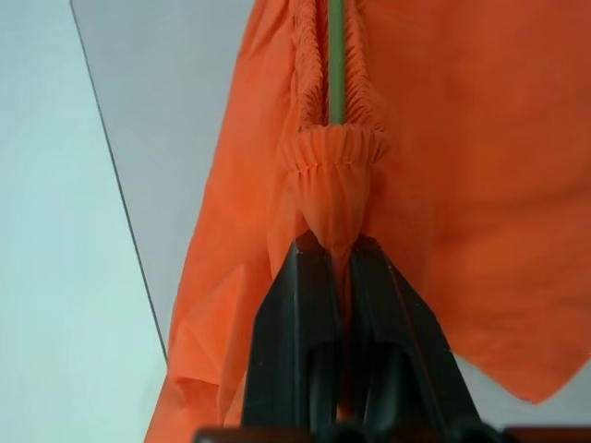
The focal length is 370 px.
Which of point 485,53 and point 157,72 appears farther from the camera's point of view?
point 157,72

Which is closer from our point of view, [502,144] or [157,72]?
[502,144]

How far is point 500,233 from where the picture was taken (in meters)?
0.167

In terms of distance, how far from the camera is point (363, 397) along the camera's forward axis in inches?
2.68

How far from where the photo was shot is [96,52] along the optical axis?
1.080ft

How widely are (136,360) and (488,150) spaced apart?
27.0 cm

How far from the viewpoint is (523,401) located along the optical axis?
16.4cm

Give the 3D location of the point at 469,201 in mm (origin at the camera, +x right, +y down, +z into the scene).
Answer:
(84, -10, 171)

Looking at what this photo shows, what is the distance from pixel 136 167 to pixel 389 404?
0.281 m

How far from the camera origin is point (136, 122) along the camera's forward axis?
0.978 ft

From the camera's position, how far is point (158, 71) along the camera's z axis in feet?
0.967

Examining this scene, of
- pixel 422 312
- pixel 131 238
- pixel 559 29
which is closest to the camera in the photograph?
pixel 422 312

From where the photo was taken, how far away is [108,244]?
0.968ft

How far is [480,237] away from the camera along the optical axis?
168 millimetres

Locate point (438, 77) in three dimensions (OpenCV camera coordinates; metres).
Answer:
(0.073, -0.073, 0.180)

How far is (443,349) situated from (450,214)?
0.122m

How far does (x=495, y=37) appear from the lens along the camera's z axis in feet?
0.582

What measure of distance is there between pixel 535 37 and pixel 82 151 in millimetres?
339

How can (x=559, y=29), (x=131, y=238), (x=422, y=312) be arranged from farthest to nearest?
(x=131, y=238), (x=559, y=29), (x=422, y=312)

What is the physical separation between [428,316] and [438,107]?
0.141m

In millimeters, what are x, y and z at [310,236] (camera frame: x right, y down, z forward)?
(4, 3, 79)

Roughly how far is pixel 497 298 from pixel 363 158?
0.128 meters

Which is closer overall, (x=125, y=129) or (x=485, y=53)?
(x=485, y=53)
